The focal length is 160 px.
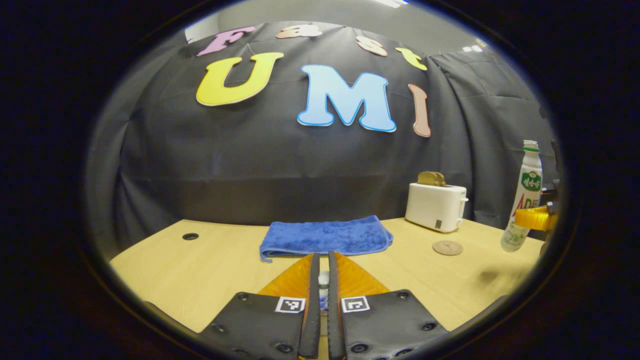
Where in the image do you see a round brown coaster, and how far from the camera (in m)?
(447, 247), 0.307 m

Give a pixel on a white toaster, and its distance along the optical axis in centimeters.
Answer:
(435,205), 44.2 centimeters

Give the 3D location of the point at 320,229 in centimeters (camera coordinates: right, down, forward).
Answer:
(0.0, 15.8, 45.6)

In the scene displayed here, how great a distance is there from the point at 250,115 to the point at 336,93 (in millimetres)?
329

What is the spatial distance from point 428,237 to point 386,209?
22.7 centimetres

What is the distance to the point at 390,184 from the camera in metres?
0.59

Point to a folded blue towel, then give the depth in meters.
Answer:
(325, 237), 0.402 meters

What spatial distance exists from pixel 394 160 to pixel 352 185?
21.8 centimetres

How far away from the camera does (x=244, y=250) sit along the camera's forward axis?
0.35 m

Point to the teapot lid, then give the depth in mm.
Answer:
(324,279), 82 mm

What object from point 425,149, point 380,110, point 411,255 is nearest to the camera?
point 411,255

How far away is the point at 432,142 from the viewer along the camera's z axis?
634mm

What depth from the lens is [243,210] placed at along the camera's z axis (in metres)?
0.51

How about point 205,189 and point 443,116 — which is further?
point 443,116

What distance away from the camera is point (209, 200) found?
0.48 meters

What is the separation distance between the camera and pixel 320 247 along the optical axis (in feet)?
1.19

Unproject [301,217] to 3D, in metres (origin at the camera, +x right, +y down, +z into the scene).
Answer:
(-0.067, 0.136, 0.543)

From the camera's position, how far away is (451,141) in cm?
61.8

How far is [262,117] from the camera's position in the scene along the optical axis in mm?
479

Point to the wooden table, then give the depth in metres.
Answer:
[200,270], 0.224 metres

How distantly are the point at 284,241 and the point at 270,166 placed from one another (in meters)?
0.27

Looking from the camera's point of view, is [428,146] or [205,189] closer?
[205,189]
